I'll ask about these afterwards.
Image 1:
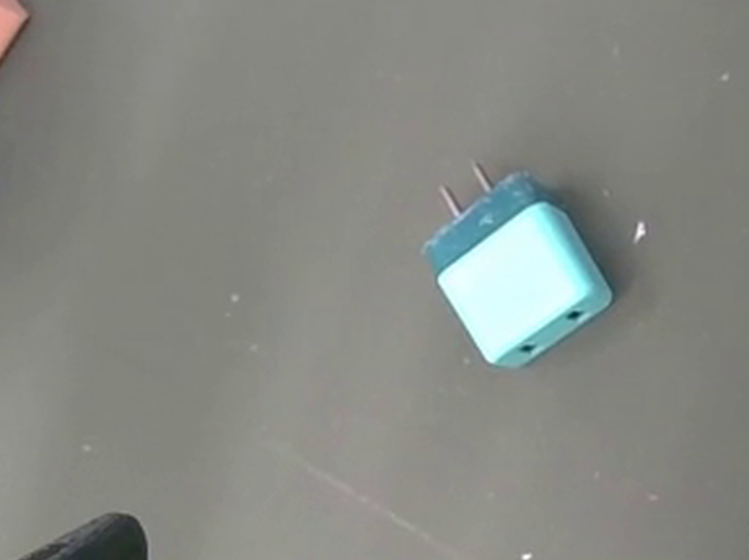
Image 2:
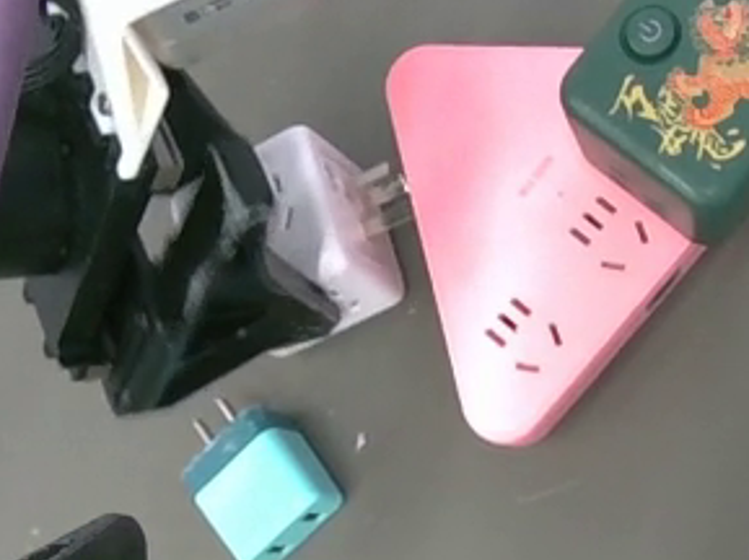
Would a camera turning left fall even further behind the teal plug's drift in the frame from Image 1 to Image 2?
No.
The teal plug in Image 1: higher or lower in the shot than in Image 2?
Higher.
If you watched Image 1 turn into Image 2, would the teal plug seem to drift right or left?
Left.
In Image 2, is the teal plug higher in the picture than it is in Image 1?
No.
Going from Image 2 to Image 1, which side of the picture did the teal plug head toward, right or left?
Right.
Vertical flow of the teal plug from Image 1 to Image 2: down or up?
Down.
